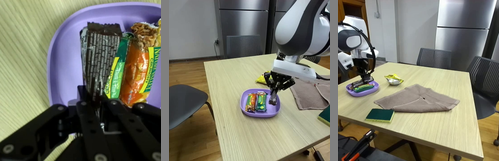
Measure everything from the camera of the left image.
> Is the orange wrapped bar at (135, 71) more than 500 millimeters from where the picture was taken? Answer yes or no.
No.
> Is the purple tray at (63, 60) more than 520 millimeters from where the picture was taken? Answer yes or no.
No.
> Is the dark brown wrapped bar at (103, 56) more than 280 millimeters from where the picture was taken? Answer yes or no.
No.
> Is the spot at (33, 91) more than 480 millimeters from where the picture was taken? Answer yes or no.
No.
> Is the spot at (4, 17) more than 130 millimeters from where the picture was taken? Answer yes or no.
Yes.
> Is the green wrapped bar at (117, 74) more than 500 millimeters from where the picture was taken? Answer yes or no.
No.
